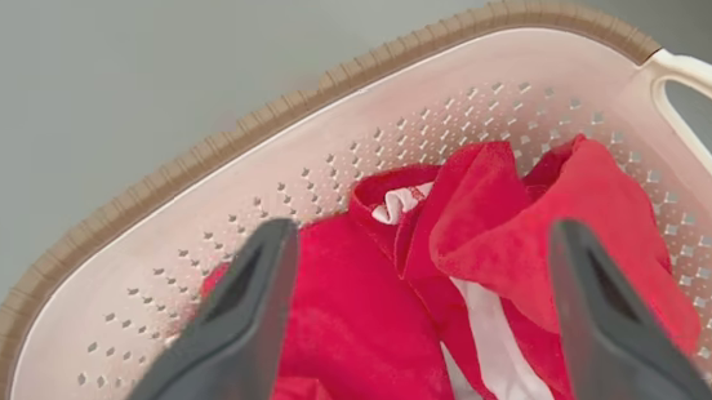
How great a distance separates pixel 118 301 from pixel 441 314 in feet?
0.431

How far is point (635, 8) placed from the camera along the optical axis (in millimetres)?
388

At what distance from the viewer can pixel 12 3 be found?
0.362 m

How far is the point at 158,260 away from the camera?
23.8 cm

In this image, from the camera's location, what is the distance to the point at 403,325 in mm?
269

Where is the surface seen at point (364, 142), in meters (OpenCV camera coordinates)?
(0.004, -0.024, 0.263)

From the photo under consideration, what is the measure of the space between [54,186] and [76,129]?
33 mm

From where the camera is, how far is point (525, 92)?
0.272m

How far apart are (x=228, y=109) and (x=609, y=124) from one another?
200mm

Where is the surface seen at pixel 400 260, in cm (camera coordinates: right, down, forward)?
(2.0, 2.7, 27.9)

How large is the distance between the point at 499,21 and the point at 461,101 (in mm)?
44

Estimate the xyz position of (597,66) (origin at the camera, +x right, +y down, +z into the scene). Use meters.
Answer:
(0.100, -0.055, 0.255)

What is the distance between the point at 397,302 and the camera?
0.898 feet

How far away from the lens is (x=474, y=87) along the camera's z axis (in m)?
0.264

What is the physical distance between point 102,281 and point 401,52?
0.131 meters

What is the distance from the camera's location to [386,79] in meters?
0.238

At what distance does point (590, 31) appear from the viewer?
0.243m

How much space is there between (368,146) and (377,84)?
0.036 m
